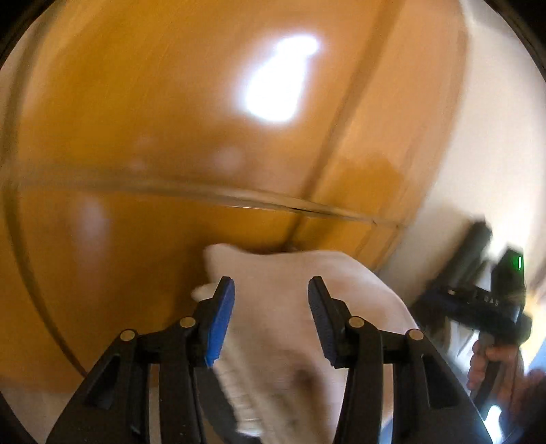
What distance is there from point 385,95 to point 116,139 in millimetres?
412

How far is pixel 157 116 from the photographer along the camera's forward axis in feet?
0.479

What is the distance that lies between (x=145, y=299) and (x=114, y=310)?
55mm

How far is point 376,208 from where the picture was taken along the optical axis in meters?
0.528

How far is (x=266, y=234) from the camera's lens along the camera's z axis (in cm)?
31.6

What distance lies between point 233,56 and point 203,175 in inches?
4.98

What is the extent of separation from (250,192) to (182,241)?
103 mm

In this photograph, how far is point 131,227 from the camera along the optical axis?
188 mm

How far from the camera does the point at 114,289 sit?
20.8cm

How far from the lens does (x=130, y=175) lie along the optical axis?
0.527ft

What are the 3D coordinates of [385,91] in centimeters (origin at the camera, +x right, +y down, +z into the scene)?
(21.1, -24.9, 27.7)

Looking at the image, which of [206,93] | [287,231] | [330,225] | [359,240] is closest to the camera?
[206,93]

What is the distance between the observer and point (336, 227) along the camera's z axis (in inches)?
17.26

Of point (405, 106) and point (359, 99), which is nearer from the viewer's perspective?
point (359, 99)

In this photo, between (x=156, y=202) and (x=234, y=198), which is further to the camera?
(x=234, y=198)

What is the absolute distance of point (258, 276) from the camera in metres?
0.220

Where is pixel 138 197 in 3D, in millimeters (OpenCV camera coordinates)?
(-129, -30, 177)

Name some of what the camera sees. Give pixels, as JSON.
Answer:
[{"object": "cream knitted garment", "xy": [283, 328]}]
